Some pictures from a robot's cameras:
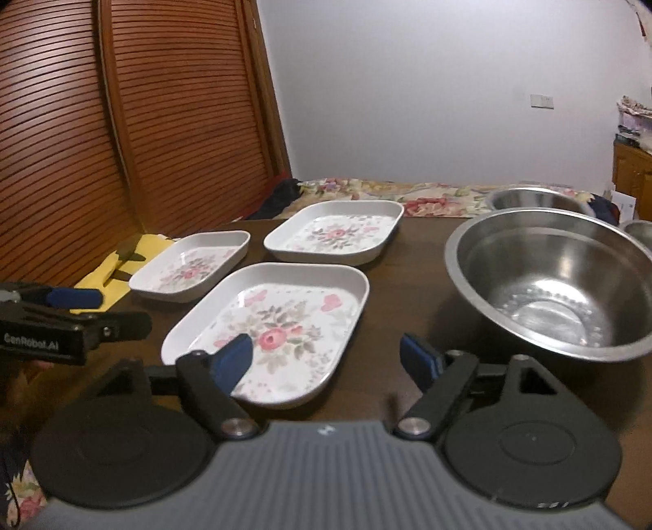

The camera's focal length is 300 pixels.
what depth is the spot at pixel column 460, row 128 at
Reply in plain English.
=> About 174.5 cm.
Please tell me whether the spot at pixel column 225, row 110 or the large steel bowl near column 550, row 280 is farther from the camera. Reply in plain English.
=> The spot at pixel column 225, row 110 is further away.
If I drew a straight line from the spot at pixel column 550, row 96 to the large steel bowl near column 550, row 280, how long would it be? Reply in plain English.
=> About 203.6 cm, straight-line.
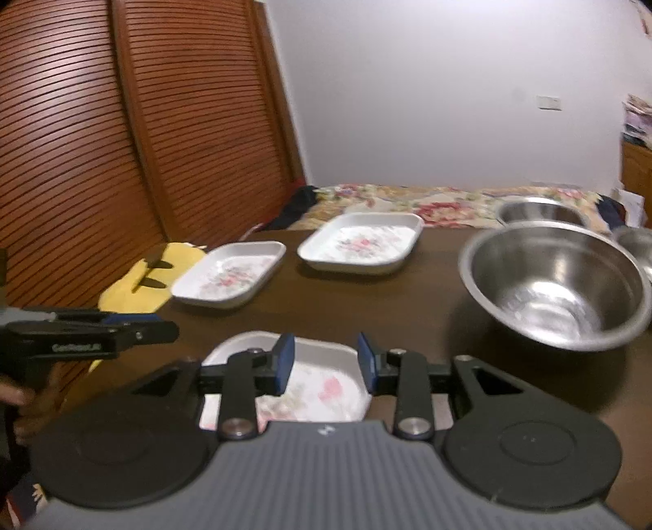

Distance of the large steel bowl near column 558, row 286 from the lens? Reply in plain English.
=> Roughly 23.9 cm.
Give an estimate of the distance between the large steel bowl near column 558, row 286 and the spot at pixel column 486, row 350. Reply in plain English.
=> My estimate is 11.5 cm.
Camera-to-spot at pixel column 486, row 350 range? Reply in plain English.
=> Looks like 21.9 cm.
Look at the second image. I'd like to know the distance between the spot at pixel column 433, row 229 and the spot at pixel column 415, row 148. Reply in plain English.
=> About 182.2 cm, straight-line.
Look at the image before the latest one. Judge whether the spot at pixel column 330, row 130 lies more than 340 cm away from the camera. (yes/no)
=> no
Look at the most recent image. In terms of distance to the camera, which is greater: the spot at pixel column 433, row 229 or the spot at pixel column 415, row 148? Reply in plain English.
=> The spot at pixel column 415, row 148, it's more distant.
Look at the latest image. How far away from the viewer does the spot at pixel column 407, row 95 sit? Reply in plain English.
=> Maybe 181.1 cm.
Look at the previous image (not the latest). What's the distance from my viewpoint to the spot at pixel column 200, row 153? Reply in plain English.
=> It's 98.5 cm away.
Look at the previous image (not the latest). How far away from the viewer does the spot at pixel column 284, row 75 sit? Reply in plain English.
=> Maybe 201.5 cm.
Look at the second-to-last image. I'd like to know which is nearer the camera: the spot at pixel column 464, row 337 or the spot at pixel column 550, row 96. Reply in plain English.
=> It's the spot at pixel column 464, row 337.
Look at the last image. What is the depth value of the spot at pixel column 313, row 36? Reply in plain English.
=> Roughly 180.9 cm from the viewpoint.
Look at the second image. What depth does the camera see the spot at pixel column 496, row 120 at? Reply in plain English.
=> 163.1 cm, roughly.
